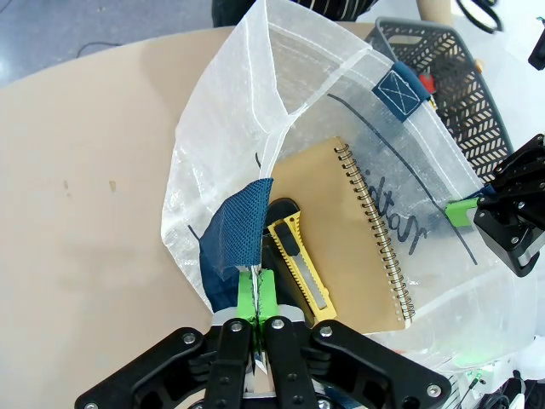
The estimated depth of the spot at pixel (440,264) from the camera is 8.1 inches.
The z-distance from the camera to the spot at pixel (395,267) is 8.6 inches.
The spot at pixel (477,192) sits 6.3 inches from the camera.
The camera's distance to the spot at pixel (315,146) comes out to 8.1 inches.
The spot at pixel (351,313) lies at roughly 9.6 inches from the camera.
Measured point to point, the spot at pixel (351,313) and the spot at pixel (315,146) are 5.5 inches apart.
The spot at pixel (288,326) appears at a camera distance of 4.3 inches.
